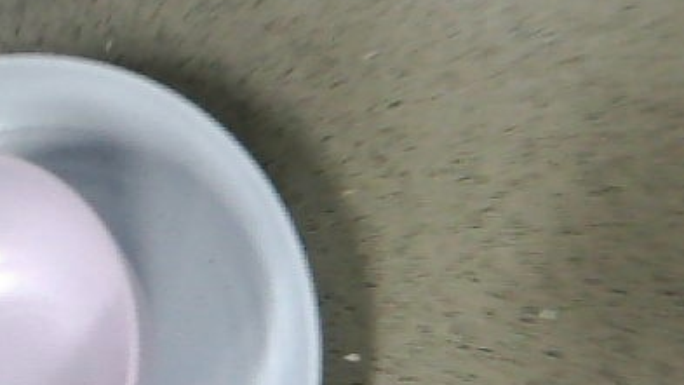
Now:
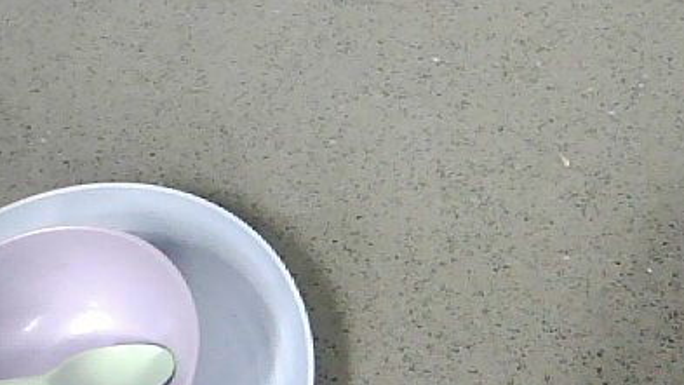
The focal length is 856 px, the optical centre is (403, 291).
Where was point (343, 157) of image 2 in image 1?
[373, 3]
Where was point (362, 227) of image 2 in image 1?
[399, 120]
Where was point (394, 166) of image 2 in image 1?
[447, 19]
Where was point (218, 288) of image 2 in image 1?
[190, 217]
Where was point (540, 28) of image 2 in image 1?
out of view
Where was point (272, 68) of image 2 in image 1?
out of view
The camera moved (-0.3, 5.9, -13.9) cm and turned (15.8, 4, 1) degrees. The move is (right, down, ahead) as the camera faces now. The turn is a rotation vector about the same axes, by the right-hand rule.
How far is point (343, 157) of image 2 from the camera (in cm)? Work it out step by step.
In image 1: (373, 3)
Lens distortion: small
Without the rotation = (373, 3) rotated by (-15.8, -4, -1) degrees = (313, 250)
Shift in y = 250 - 157 = 93 px
Pixels from centre = 250 - 291 = -41 px
Depth = (focal length * move down - pixels from centre * move ahead) / shift = (856 * 5.9 - (-41) * (-13.9)) / 93 = (5050.4 - 569.9) / 93 = 4480.5 / 93 = 48.2 cm
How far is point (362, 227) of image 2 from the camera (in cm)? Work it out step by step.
In image 1: (399, 120)
Lens distortion: small
Without the rotation = (399, 120) rotated by (-15.8, -4, -1) degrees = (338, 359)
Shift in y = 359 - 227 = 132 px
Pixels from centre = 359 - 291 = 68 px
Depth = (focal length * move down - pixels from centre * move ahead) / shift = (856 * 5.9 - 68 * (-13.9)) / 132 = (5050.4 - (-945.2)) / 132 = 5995.6 / 132 = 45.4 cm
